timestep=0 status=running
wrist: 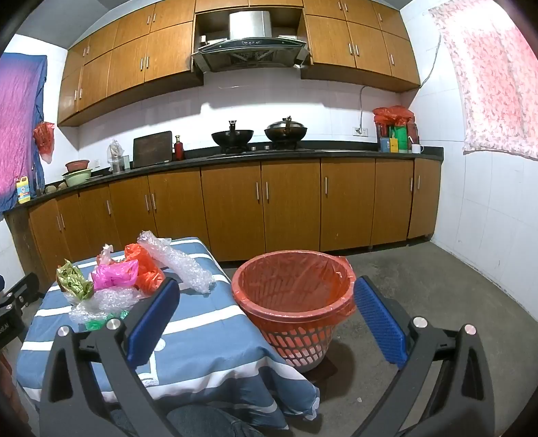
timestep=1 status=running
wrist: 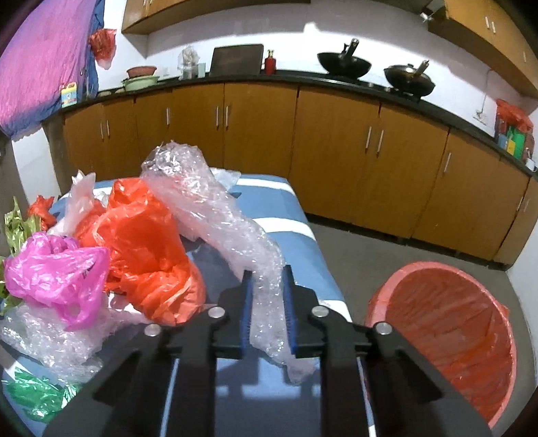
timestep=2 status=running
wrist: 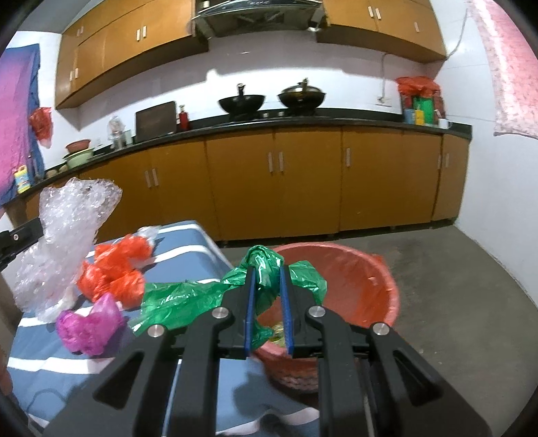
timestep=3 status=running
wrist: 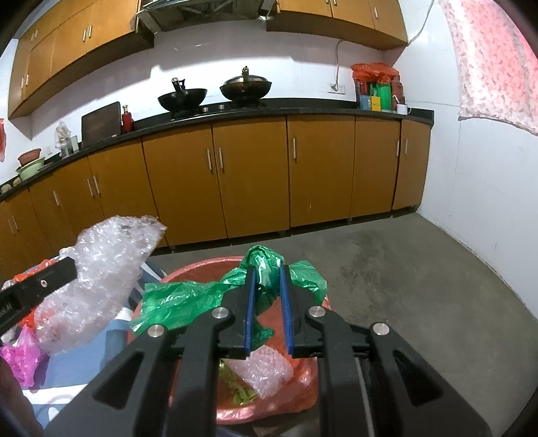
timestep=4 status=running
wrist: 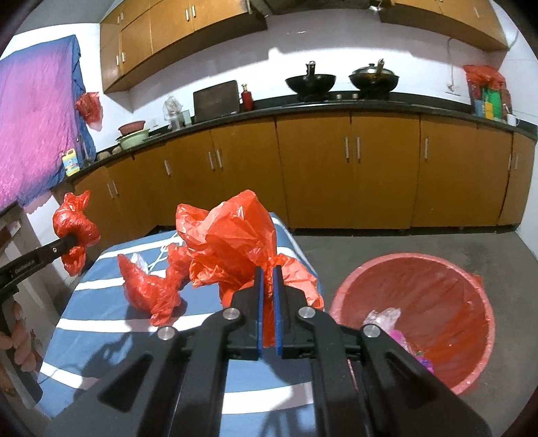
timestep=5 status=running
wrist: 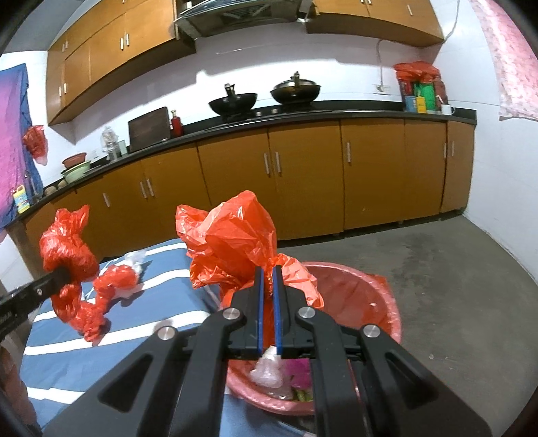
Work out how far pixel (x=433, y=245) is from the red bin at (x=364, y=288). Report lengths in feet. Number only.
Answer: 3.6
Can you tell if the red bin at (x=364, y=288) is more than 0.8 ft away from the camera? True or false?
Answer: True
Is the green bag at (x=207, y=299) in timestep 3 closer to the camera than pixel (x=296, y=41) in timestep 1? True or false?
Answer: True
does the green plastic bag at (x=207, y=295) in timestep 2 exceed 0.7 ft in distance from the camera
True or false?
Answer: False
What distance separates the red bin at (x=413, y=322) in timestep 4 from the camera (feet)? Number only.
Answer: 1.1
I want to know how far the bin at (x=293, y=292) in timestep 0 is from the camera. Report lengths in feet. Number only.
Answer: 2.0
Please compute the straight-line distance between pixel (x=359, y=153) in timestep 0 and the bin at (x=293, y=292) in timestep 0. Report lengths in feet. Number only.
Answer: 3.5
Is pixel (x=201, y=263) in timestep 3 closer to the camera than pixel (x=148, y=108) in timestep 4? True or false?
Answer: True
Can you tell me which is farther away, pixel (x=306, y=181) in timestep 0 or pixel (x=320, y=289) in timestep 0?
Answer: pixel (x=306, y=181) in timestep 0
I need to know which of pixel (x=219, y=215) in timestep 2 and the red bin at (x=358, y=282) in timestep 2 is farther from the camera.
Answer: pixel (x=219, y=215) in timestep 2
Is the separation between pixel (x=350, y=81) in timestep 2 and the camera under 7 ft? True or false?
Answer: True
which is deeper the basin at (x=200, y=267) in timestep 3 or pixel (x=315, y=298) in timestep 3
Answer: basin at (x=200, y=267) in timestep 3
